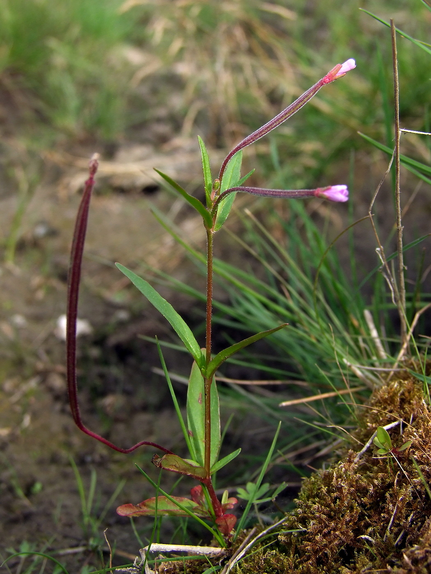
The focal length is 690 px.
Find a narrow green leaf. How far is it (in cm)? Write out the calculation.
Position in the image: (174, 399)
Edges: (156, 337), (192, 456)
Apparent span = √((192 - 156)² + (456 - 337)²) = 124 px
Actual span ≈ 2.5 cm
Distance = focal length · actual span / apparent span = 690 · 2.5 / 124 = 13.9 cm
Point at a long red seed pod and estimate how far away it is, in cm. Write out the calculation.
Position in the image: (73, 312)
Edges: (91, 158), (96, 438)
Apparent span = √((96 - 91)² + (438 - 158)²) = 280 px
Actual span ≈ 5.4 cm
Distance = focal length · actual span / apparent span = 690 · 5.4 / 280 = 13.3 cm
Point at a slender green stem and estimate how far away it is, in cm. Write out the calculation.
Position in the image: (208, 349)
Edges: (208, 229), (208, 477)
Apparent span = 477 - 229 = 248 px
Actual span ≈ 4.9 cm
Distance = focal length · actual span / apparent span = 690 · 4.9 / 248 = 13.6 cm
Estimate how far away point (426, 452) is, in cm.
13.6
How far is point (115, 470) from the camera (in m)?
0.198
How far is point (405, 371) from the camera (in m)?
0.156
